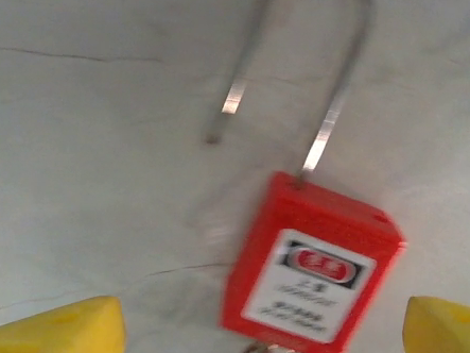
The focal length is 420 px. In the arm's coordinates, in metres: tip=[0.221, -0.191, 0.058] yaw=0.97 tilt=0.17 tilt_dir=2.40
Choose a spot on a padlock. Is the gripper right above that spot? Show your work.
Padlock: pixel (319, 253)
Spot straight below the gripper: (261, 269)
Gap right in the picture: about 0.016 m
Gap up in the picture: about 0.005 m
Picture right, in the arm's axes = (cos(yaw), sin(yaw)) = (cos(0.97), sin(0.97)) = (0.565, 0.825)
Picture up, in the arm's axes = (-sin(yaw), cos(yaw)) = (-0.825, 0.565)
Move = gap right * picture right + gap up * picture up = 0.016 * (0.565, 0.825) + 0.005 * (-0.825, 0.565) = (0.005, 0.016) m
New position = tip + move = (0.221, -0.191) + (0.005, 0.016) = (0.226, -0.175) m
Length of the move = sqrt(0.005^2 + 0.016^2) = 0.017 m
Lined up (within 0.02 m)? 0.017 < 0.02, so yes
